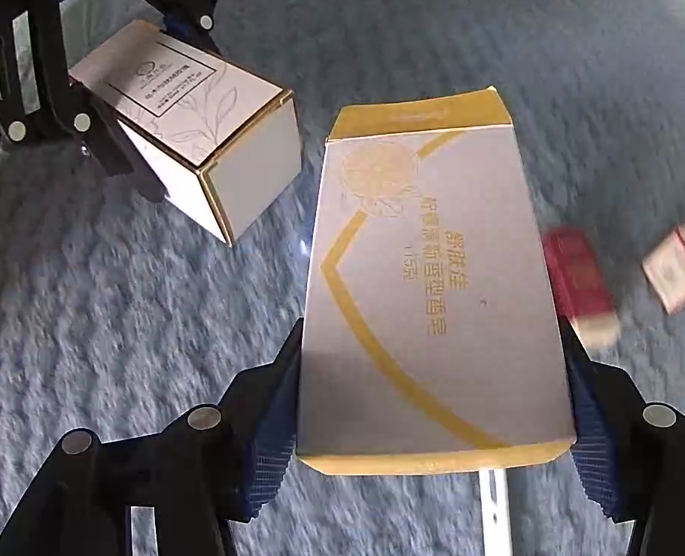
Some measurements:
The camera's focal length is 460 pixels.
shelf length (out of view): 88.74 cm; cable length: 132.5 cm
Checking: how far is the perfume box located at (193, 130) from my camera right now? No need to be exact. 15 cm
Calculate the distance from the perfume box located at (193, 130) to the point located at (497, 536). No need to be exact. 21 cm
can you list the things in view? several small boxes, black gripper parts, a blue textured surface, a thin white strip
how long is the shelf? the shelf is 88.74 cm long.
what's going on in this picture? a black gripper is holding a white and yellow box above a blue textured surface, with a few other small boxes around it.
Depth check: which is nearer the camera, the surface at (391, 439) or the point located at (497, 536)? the surface at (391, 439)
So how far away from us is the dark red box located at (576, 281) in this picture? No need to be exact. 23 cm
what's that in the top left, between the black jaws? a white box with gold edges and a leaf drawing
